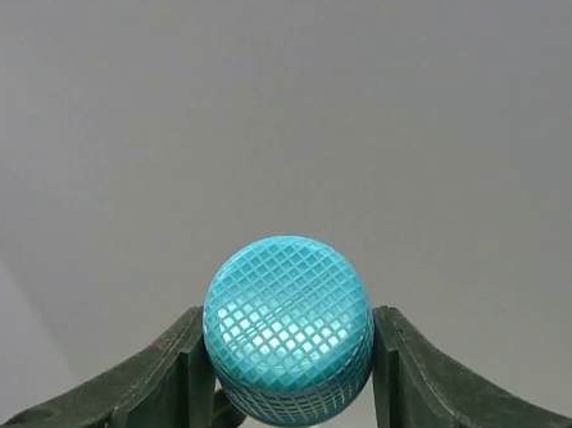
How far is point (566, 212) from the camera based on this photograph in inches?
20.40

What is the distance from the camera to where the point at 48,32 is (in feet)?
2.183

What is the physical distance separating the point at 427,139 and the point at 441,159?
1.08 inches

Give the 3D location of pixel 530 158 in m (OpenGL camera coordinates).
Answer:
(0.253, 0.058, -0.511)

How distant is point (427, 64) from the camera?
0.511 metres

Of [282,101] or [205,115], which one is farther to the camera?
[205,115]

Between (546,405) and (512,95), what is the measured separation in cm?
41.6

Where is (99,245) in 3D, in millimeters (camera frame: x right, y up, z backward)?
(-297, -51, -820)

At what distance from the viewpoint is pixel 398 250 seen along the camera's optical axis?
61.8 cm

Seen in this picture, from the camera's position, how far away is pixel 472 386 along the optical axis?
82mm

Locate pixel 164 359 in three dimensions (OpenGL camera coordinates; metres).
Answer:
(-0.024, -0.029, -0.101)

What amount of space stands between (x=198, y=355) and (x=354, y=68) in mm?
473

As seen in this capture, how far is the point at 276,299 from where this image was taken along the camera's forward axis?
119 mm

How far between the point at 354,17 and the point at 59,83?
1.349 ft

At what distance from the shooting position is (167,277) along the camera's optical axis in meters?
0.795

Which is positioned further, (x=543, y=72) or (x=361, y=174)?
(x=361, y=174)

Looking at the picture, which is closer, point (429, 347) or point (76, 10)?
point (429, 347)

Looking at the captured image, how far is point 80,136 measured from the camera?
0.727 m

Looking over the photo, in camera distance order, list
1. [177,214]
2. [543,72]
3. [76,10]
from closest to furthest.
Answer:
[543,72]
[76,10]
[177,214]

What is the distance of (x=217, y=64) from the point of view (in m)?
0.598

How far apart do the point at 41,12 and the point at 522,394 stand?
0.786m

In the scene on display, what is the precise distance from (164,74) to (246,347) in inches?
22.43

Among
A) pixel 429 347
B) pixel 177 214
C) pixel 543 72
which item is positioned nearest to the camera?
pixel 429 347
